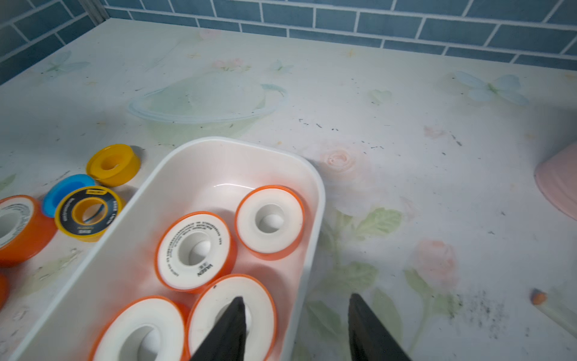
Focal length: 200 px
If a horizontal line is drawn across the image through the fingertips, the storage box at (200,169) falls above it.
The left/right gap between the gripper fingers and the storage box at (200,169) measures 10.7 cm to the left.
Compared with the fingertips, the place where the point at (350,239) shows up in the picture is higher.
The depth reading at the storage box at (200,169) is 23.5 cm.
